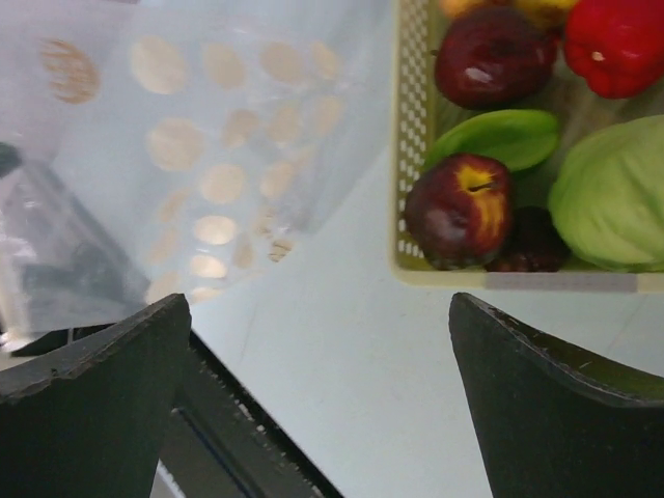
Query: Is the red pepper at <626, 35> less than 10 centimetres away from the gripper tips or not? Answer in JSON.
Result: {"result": false}
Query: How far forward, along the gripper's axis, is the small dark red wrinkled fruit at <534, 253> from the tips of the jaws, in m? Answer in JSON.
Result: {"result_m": 0.109}
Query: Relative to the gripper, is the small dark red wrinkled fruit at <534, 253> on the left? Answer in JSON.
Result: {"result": false}
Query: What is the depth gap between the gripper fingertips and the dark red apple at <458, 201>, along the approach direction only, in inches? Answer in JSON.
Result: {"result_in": 4.5}
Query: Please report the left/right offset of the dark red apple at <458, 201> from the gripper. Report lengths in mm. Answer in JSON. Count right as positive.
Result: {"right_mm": 85}
